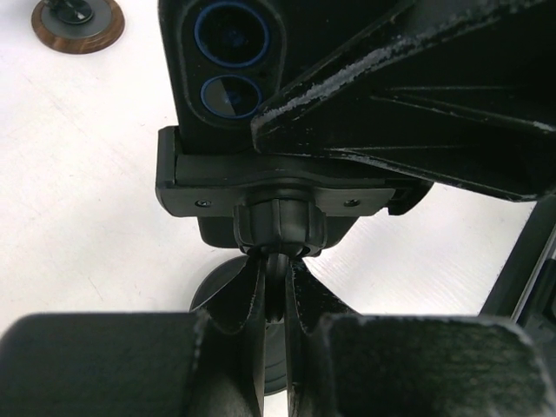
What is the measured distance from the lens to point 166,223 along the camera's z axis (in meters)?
0.305

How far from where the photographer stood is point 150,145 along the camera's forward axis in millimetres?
332

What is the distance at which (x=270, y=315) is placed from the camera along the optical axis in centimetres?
11.0

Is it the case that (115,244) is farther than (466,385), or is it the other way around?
(115,244)

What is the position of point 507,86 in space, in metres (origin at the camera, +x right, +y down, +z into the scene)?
(0.051, -0.029, 0.076)

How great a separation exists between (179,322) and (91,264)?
29.1 centimetres

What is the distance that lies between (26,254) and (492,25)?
0.337 meters

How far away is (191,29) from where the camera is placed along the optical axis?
0.072 metres

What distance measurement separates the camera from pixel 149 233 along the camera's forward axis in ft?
0.983

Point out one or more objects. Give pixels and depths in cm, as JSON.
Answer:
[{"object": "phone stand", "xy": [278, 187], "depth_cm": 10.5}]

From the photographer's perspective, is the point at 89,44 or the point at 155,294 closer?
the point at 155,294

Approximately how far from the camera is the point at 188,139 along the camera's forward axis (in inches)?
4.01

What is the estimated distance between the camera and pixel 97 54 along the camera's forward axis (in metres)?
0.364

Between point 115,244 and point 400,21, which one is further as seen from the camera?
point 115,244

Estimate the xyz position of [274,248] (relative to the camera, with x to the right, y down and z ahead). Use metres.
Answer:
(-0.002, 0.011, 0.109)

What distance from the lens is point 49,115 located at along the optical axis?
32.9 cm

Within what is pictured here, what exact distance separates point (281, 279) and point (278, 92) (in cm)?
5.7

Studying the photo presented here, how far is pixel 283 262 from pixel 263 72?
5.8 centimetres
